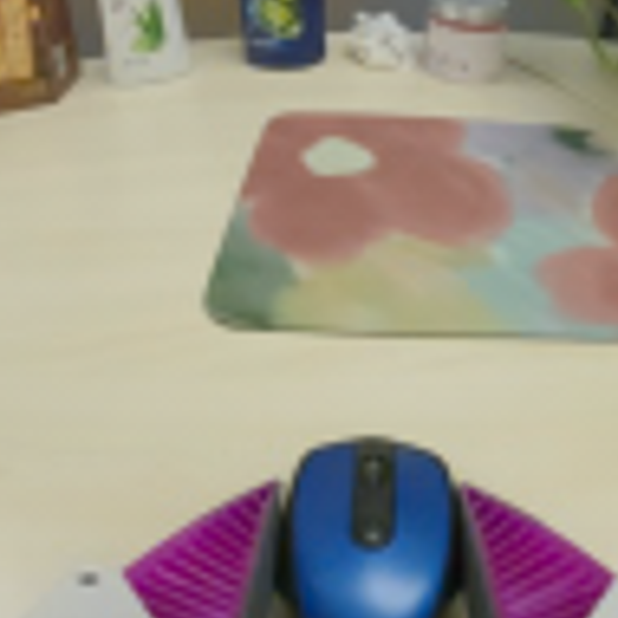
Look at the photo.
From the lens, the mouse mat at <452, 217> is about 31.1 centimeters away.
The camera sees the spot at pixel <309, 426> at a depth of 22.9 centimeters.
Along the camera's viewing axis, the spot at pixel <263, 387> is 24.4 centimeters out.
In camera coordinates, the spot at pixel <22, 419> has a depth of 23.5 centimeters.
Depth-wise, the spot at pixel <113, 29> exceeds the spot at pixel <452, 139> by 6.1 centimeters.
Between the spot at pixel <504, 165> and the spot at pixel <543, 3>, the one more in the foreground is the spot at pixel <504, 165>.
